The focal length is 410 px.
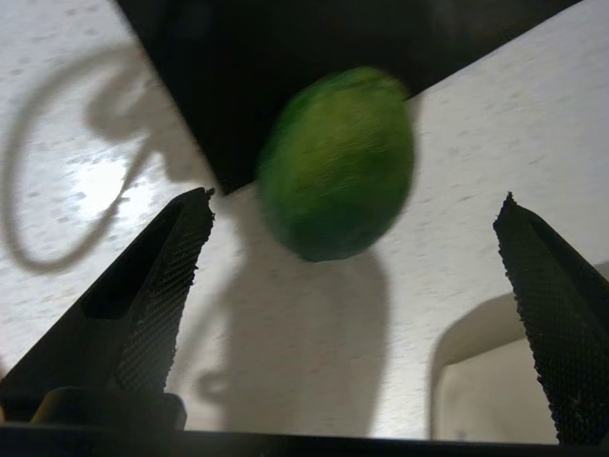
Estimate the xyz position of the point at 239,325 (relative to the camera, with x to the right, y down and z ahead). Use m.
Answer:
(-0.034, 0.051, 0.213)

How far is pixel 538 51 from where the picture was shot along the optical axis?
0.677 feet

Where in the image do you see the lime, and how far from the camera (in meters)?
(339, 165), 0.144 meters

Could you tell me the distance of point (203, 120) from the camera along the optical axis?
6.50 inches

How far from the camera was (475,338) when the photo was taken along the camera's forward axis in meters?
0.286

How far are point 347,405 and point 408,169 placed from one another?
184mm

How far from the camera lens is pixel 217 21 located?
0.152 meters

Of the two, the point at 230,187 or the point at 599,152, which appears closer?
the point at 230,187

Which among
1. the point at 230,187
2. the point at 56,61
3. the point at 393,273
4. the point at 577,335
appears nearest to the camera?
the point at 577,335

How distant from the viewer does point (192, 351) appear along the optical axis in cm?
20.9

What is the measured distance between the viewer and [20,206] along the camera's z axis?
15.6 cm

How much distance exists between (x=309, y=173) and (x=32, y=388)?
0.105 m

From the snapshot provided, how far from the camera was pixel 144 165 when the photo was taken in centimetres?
16.5

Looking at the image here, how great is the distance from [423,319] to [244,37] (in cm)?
19.6

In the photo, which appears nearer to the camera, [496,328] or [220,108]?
[220,108]

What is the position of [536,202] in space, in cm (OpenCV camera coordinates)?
(14.6, -1.7, 25.2)

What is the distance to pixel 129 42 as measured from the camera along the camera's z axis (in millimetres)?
147

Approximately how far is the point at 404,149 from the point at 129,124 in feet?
0.344
